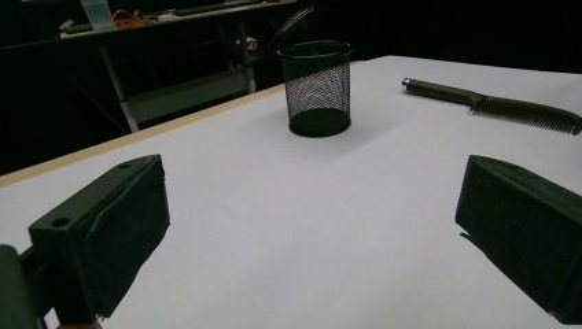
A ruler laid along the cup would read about 4.7 inches.
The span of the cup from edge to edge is 3.0 inches.
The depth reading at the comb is 14.6 inches.
